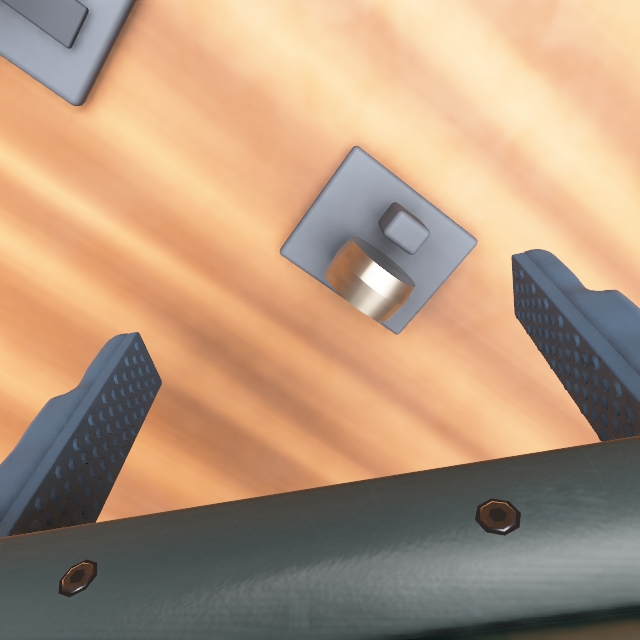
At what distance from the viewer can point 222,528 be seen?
64 mm

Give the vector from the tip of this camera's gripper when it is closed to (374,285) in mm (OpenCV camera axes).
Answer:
(19, -14, 36)

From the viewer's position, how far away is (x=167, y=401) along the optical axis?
25.7 cm

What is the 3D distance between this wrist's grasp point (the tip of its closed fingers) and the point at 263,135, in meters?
0.098

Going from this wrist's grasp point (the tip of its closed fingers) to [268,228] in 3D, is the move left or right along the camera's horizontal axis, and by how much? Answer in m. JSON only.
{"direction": "left", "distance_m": 0.024}

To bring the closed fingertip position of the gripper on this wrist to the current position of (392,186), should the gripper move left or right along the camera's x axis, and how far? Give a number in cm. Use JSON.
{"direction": "right", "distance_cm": 2.9}

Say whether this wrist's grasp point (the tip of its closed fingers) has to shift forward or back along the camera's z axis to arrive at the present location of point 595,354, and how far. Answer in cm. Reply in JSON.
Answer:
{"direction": "back", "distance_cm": 5.5}

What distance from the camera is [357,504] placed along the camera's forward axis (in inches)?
2.44

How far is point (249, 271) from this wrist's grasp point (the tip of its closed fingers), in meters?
0.088

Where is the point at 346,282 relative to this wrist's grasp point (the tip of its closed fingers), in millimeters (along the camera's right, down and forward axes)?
(9, -15, 39)

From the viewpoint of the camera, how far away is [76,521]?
108 millimetres

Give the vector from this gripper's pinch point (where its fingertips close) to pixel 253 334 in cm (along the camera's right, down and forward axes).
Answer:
(-3.3, 0.6, 9.0)

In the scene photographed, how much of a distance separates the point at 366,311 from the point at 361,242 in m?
0.030

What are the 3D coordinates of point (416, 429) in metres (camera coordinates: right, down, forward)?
(0.050, 0.057, 0.264)

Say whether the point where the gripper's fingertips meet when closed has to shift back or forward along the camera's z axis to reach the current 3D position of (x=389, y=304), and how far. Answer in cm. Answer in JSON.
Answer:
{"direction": "forward", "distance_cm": 4.1}

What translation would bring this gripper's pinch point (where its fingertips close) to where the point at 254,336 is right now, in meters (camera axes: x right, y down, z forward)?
(-0.033, 0.007, 0.091)

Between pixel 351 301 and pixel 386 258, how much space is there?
0.101 feet

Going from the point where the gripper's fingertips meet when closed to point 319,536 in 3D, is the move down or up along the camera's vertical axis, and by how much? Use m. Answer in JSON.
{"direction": "down", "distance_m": 0.024}

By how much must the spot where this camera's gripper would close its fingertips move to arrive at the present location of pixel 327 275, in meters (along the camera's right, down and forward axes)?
(0.002, -0.018, 0.047)

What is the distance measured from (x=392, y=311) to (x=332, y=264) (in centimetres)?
3.0
